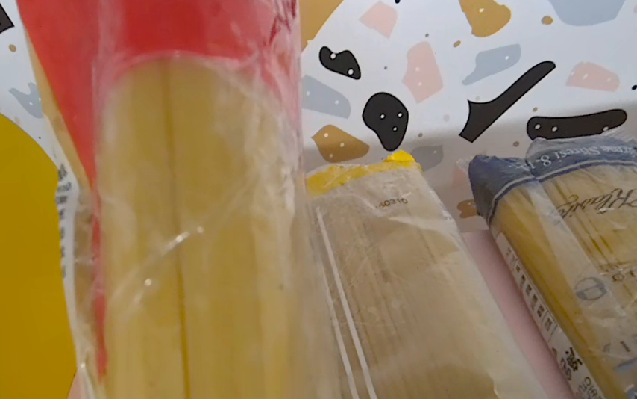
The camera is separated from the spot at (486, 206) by 25 centimetres.
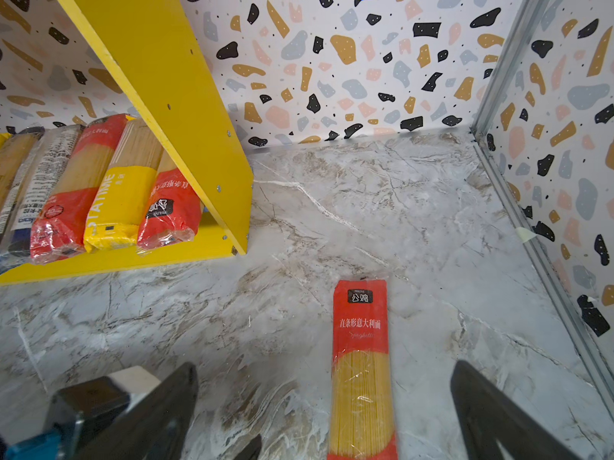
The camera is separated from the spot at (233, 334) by 44 centimetres.
